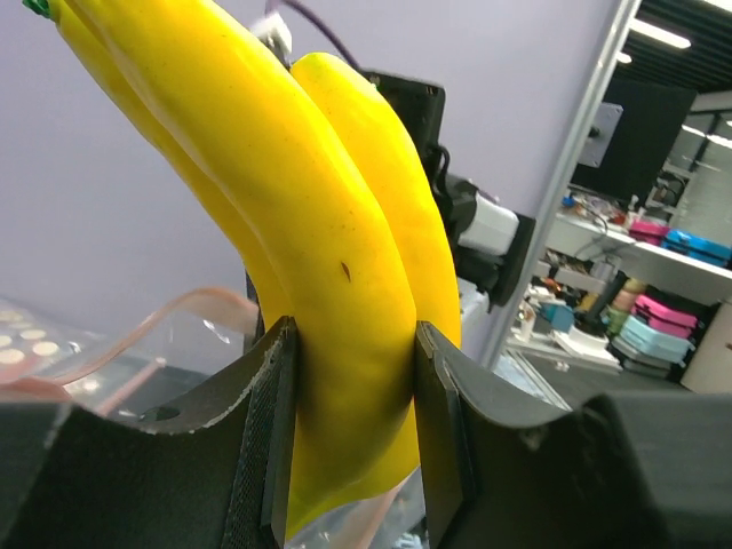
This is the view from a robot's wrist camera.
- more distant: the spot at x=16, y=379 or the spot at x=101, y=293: The spot at x=101, y=293
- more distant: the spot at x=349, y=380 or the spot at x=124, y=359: The spot at x=124, y=359
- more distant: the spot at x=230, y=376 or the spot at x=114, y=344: The spot at x=114, y=344
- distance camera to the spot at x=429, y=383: 10 centimetres
